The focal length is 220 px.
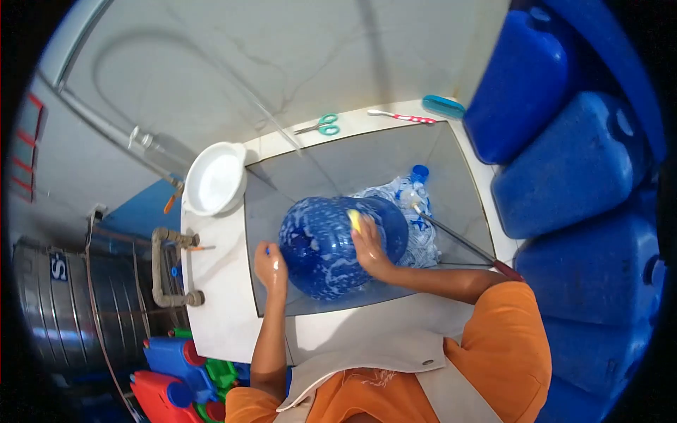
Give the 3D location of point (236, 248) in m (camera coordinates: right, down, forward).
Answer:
(-0.278, 0.096, 0.508)

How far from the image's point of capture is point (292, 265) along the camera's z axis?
19.64 inches

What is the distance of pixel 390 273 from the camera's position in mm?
375

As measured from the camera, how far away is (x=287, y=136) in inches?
22.30

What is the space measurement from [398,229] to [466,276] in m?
0.324

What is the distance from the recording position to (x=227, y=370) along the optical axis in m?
0.716

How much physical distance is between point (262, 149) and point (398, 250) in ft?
1.626

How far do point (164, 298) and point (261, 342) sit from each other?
26.6 cm

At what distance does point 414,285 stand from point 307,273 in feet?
0.777

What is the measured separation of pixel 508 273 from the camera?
13.96 inches

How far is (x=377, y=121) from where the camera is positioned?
1.769 feet

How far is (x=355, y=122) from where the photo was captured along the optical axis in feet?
1.796

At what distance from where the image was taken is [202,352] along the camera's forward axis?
435mm

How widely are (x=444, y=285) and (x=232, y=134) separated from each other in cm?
61.3

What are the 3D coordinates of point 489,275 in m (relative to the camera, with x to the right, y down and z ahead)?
(0.253, 0.112, 0.302)

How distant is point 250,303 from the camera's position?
46.3cm

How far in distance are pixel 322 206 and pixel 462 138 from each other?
413mm

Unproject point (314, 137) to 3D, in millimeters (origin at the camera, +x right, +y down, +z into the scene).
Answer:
(-78, -194, 551)
